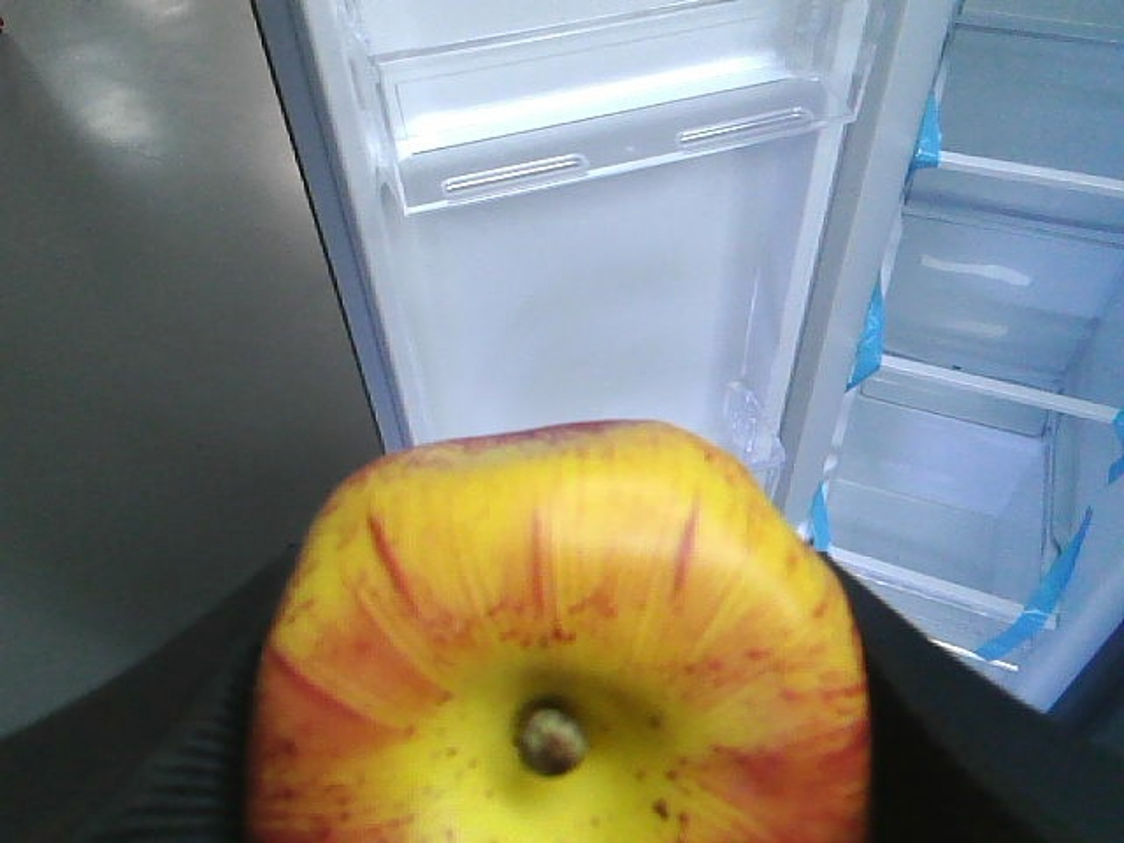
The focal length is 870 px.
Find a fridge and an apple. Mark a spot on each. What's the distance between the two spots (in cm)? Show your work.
Fridge: pixel (982, 424), depth ≈ 130.1 cm
Apple: pixel (562, 650), depth ≈ 8.4 cm
Gap in the image plane ≈ 63.0 cm
Depth gap = 130.1 − 8.4 = 121.7 cm
Straight-line distance = √(gap in the image plane² + depth gap²) = √(63.0² + 121.7²) = 137.0 cm
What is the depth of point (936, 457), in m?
1.368
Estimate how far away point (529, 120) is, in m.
0.499
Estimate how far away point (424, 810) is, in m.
0.082
